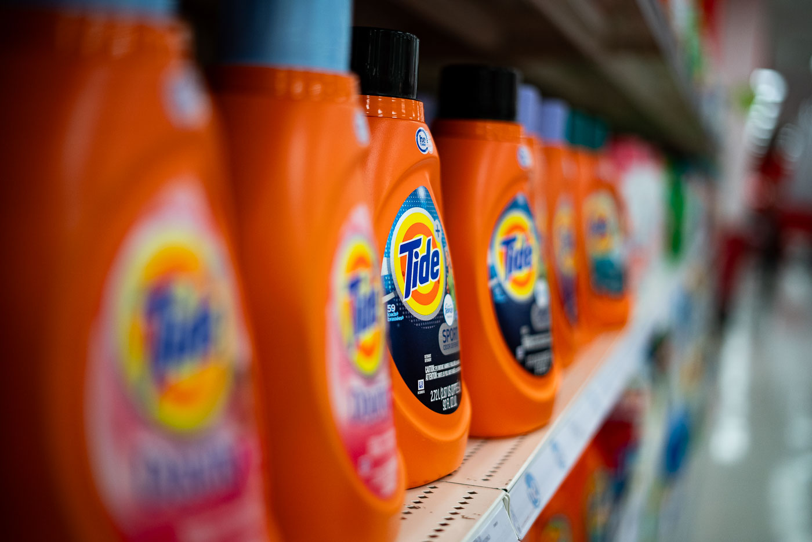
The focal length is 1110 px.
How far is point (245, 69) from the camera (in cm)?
56.3
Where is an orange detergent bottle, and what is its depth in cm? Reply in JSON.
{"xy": [412, 257], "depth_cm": 70.3}
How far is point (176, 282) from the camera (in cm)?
49.2
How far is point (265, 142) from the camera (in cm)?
55.4
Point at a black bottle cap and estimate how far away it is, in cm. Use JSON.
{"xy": [478, 91], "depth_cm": 82.2}
